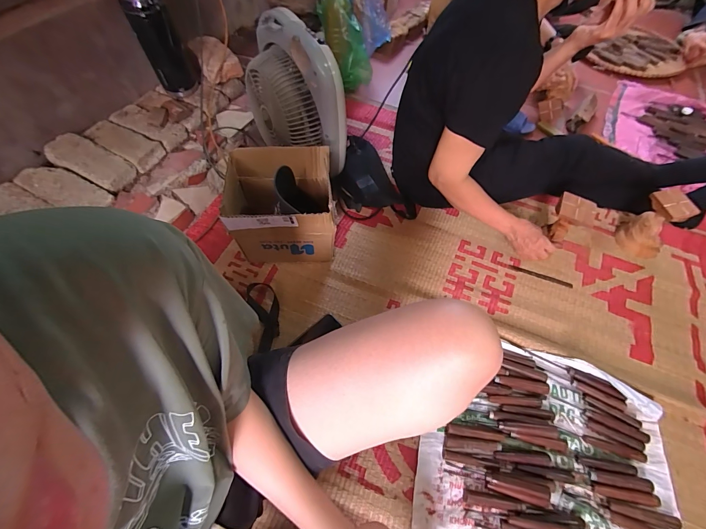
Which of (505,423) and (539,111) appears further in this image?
(539,111)

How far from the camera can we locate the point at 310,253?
0.801 metres

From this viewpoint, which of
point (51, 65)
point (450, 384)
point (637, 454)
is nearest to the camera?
point (450, 384)

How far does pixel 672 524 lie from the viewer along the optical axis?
566mm

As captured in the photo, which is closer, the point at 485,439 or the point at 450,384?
the point at 450,384

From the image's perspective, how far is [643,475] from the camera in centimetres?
61.8

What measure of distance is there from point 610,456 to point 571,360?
0.185 meters

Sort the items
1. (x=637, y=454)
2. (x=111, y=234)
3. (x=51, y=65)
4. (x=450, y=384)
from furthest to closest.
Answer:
(x=51, y=65) > (x=637, y=454) > (x=450, y=384) > (x=111, y=234)

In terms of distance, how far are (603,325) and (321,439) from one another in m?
0.762

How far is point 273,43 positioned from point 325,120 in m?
0.216

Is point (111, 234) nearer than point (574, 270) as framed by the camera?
Yes

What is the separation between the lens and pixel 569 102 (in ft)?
4.173

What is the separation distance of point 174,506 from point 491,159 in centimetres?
88.9

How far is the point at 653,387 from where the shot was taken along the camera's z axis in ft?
2.290

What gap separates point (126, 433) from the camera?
8.43 inches

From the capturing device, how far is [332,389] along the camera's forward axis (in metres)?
0.371

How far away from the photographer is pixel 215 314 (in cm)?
27.6

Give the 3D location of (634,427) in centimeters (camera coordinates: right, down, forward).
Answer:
(56.7, 32.9, 64.8)

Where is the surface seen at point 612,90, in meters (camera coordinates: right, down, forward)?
(1.071, -0.720, 1.328)

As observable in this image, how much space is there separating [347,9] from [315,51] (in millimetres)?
528

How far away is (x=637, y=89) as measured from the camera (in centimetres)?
132.7

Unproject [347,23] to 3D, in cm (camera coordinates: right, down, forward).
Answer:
(-1.7, -79.4, 105.8)

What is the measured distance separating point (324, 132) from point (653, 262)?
954mm
